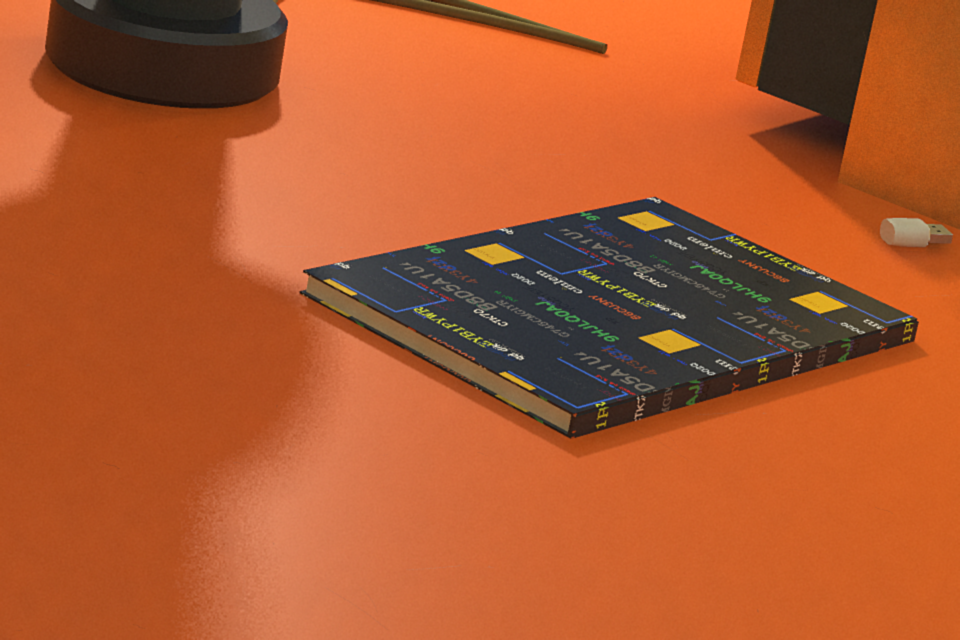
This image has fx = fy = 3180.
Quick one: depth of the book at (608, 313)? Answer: Estimated at 1.24 meters.
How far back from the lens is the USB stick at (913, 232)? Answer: 1.39 meters or so.
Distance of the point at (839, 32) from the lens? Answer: Somewhere near 1.49 meters.
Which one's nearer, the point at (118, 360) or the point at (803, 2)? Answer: The point at (118, 360) is closer to the camera.
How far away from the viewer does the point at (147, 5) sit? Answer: Estimated at 1.41 meters.
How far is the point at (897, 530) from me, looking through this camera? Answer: The depth is 1.12 meters.
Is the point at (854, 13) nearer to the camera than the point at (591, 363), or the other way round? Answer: It's the point at (591, 363).
